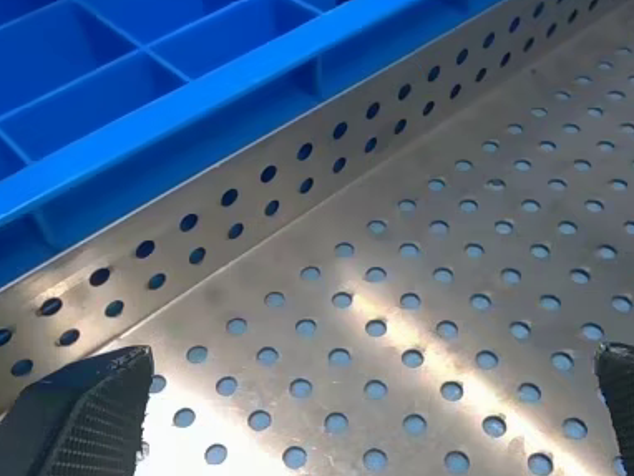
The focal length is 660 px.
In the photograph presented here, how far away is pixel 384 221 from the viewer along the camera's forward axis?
242 millimetres

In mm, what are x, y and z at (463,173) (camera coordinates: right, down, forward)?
(56, -25, 258)

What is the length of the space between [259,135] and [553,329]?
0.366 ft

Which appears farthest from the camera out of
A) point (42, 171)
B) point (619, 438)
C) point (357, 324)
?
point (357, 324)

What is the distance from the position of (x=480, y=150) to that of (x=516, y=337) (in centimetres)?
8.9

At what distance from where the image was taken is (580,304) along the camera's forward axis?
0.216 m

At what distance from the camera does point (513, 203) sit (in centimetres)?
24.7

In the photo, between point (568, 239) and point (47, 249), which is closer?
point (47, 249)

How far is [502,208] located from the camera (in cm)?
24.5

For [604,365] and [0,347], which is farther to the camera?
[0,347]

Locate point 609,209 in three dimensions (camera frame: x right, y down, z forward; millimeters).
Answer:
(107, -10, 244)

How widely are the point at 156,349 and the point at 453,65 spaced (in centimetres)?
15.4

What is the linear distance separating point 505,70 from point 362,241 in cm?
11.2

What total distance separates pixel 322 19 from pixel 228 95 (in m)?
0.050

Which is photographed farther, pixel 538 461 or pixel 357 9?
pixel 357 9

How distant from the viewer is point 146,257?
19.9 centimetres

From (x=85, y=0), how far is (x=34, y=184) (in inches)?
5.06

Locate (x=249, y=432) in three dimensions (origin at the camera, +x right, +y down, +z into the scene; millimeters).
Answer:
(-19, 56, 187)

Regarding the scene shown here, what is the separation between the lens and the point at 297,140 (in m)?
0.218

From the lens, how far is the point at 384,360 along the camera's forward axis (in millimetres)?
202

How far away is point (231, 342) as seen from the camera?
208mm

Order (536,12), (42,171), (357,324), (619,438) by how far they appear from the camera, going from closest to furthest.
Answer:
(619,438), (42,171), (357,324), (536,12)

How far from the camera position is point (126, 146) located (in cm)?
17.8
